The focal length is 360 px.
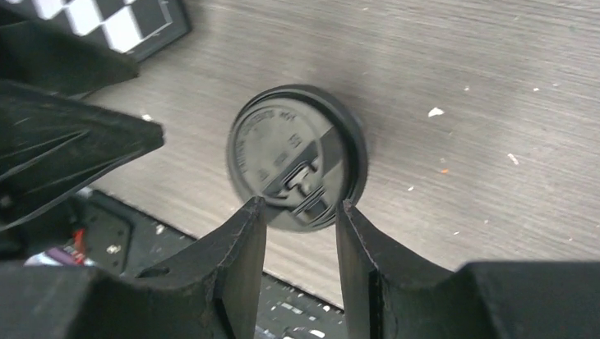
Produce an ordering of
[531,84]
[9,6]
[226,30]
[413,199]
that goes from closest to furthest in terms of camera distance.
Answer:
[9,6], [531,84], [413,199], [226,30]

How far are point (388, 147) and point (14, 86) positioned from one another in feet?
0.772

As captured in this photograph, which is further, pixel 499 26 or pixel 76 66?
pixel 499 26

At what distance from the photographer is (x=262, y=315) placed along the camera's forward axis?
35.7 centimetres

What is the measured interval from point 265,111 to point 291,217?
63mm

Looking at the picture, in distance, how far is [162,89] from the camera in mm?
355

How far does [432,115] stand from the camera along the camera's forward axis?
0.270 metres

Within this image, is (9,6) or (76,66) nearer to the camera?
(9,6)

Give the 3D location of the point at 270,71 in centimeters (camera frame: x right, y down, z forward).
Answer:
(-2.5, -8.6, 31.1)

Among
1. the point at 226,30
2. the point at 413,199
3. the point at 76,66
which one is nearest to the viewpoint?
the point at 76,66

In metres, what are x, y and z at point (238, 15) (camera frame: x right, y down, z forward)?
(-0.054, -0.137, 0.313)

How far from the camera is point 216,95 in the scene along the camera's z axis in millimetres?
334

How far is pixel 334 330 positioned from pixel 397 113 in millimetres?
206

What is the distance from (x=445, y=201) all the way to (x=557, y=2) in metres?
0.156

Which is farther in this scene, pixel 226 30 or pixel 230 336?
pixel 226 30

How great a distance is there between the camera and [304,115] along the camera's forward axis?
19.4cm

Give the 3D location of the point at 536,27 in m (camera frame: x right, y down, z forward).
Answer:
(0.162, -0.097, 0.237)

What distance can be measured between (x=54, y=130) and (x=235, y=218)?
98 mm

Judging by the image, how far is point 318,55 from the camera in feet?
0.964

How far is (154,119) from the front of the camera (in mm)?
365

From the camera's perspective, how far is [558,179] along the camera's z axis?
247 mm

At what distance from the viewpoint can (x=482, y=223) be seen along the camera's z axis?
0.270 m

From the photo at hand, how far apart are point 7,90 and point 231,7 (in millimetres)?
214
